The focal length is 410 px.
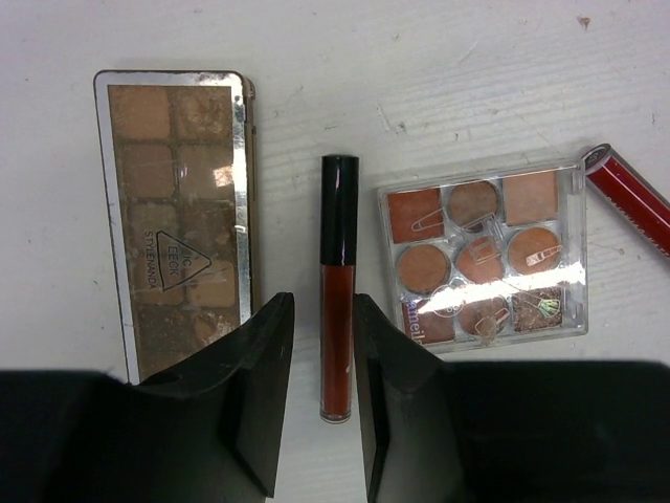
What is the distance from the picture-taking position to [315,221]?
155 mm

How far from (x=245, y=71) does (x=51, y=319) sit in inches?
5.05

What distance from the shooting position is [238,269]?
0.152m

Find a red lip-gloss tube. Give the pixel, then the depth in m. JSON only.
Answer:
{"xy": [338, 262], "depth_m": 0.146}

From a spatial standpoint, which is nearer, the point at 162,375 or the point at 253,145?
the point at 162,375

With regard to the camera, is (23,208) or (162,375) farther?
(23,208)

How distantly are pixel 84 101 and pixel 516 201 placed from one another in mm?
160

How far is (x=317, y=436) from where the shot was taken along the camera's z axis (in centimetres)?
17.8

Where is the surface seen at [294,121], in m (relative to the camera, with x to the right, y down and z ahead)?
(-0.015, -0.049, 0.146)

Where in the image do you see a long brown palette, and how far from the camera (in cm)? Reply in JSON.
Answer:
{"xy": [178, 210], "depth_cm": 14.7}

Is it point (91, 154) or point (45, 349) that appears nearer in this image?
point (91, 154)

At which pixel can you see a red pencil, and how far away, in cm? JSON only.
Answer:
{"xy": [628, 194], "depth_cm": 14.0}

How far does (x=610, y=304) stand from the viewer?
0.158 m

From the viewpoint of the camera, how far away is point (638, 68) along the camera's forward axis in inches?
5.40

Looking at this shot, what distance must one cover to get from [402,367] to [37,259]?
6.23 inches

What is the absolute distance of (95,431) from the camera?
3.6 cm

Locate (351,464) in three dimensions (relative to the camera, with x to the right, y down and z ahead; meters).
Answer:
(0.006, 0.092, 0.181)

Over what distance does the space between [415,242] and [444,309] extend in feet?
0.096

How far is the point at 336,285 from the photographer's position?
0.487 feet

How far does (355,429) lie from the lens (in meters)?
0.176
